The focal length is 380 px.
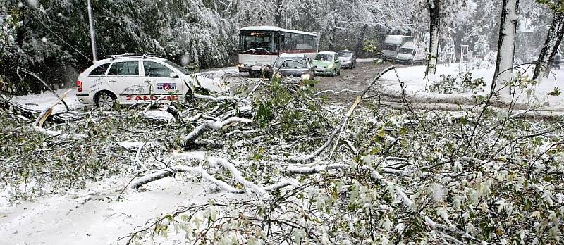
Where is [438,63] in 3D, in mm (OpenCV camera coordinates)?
(16425, -6238, 39969)

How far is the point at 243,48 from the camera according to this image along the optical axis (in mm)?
23234

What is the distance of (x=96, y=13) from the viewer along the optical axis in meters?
17.4

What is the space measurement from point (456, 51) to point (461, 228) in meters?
60.5

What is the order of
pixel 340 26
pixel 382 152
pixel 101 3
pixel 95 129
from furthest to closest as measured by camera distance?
pixel 340 26 → pixel 101 3 → pixel 95 129 → pixel 382 152

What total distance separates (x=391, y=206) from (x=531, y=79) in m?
2.39

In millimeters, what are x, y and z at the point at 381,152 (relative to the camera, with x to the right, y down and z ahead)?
(1136, 341, 4348)

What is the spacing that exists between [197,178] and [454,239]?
3271mm

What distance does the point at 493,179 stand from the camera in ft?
8.00

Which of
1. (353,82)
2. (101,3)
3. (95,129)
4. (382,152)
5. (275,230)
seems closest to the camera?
(275,230)

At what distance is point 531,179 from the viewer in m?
2.88

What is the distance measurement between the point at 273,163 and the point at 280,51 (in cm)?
1950

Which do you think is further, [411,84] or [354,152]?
[411,84]

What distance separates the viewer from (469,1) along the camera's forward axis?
125 feet

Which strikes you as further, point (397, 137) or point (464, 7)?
point (464, 7)

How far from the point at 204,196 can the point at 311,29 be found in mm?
36414

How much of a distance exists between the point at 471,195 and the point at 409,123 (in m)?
3.00

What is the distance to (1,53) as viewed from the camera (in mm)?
10375

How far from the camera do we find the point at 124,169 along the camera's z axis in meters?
5.61

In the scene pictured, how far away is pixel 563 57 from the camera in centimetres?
4250

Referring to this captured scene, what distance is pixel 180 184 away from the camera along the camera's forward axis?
5.04 metres

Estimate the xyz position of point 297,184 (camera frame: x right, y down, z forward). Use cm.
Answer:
(13, 54, 331)

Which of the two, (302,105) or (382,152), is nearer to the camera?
(382,152)
